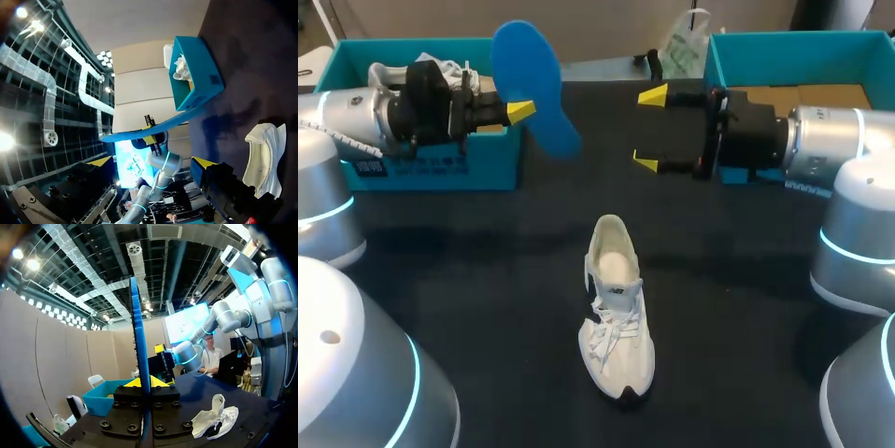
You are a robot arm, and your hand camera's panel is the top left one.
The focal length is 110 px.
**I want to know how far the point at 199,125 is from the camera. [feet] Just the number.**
2

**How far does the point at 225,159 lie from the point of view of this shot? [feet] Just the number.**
1

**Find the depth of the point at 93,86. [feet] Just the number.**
17

